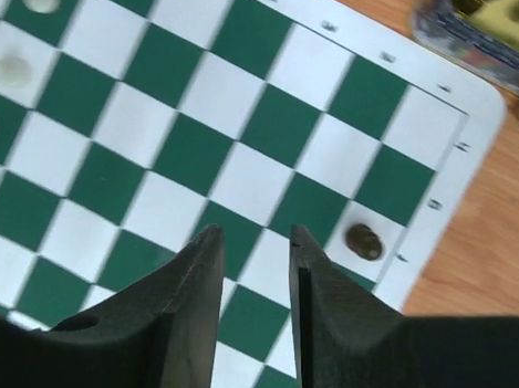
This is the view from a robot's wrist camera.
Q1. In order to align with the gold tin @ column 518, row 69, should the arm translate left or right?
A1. For alignment with the gold tin @ column 518, row 69, the direction of travel is right.

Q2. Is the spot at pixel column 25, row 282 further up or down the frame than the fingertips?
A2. In the frame, the spot at pixel column 25, row 282 appears further down.

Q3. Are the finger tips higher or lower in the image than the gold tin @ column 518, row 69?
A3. In the image, the finger tips appear lower than the gold tin @ column 518, row 69.

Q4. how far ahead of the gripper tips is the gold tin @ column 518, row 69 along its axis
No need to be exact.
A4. Ignoring sideways offset, the gold tin @ column 518, row 69 is ahead of the fingertips along the gripper's pointing direction by 11 cm.

